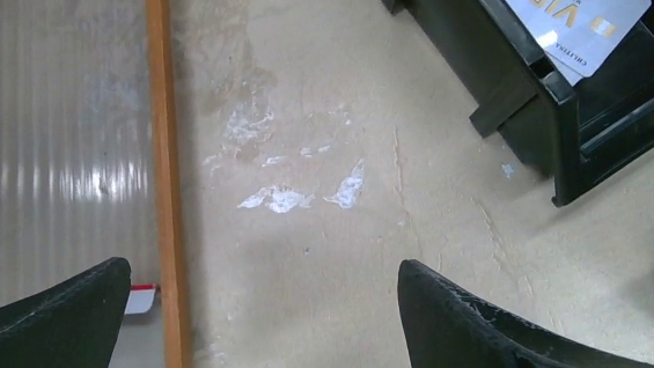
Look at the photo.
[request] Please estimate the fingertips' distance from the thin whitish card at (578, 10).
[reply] ~22.0 centimeters
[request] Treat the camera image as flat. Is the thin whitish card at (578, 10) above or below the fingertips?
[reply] above
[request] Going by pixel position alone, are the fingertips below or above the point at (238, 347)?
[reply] above
